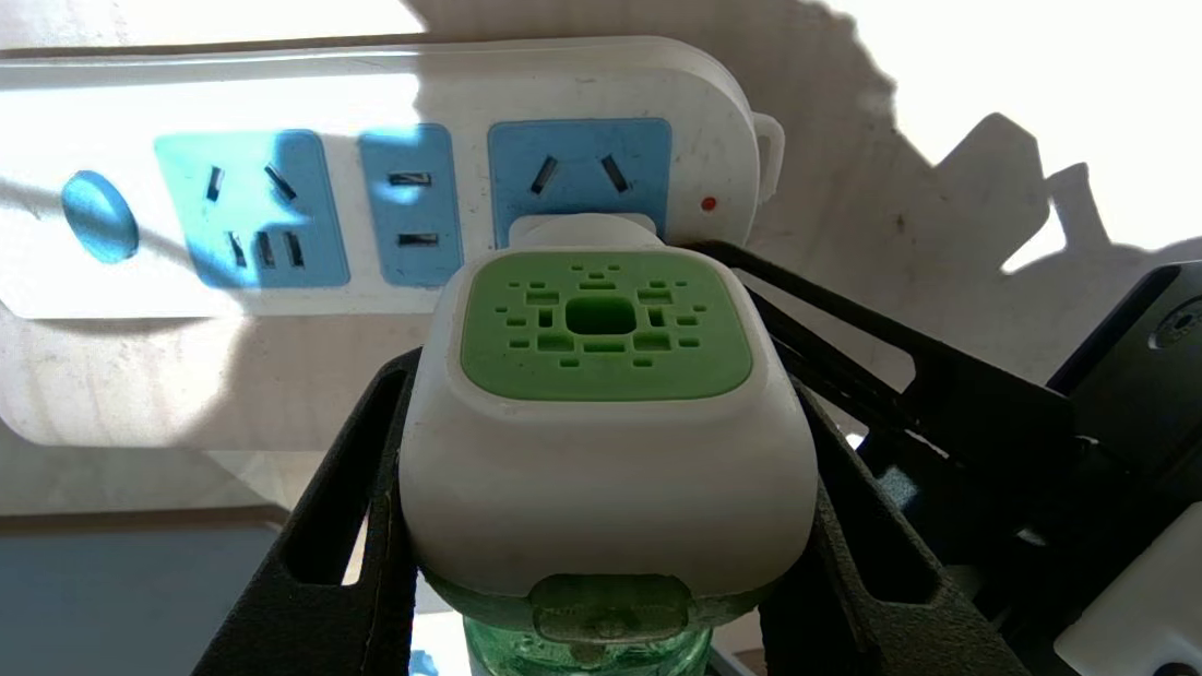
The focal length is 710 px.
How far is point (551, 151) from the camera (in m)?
0.15
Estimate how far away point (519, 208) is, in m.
0.16
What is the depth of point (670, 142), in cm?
15.1
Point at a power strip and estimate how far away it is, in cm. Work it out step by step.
Pixel: (277, 182)
Edge pixels: (336, 49), (346, 312)
Apparent size = √((346 − 336)² + (312 − 49)²) = 263 px
Real size ≈ 6.0 cm
Distance from the camera = focal length × real size / apparent size = 710 × 6.0 / 263 = 16.2 cm
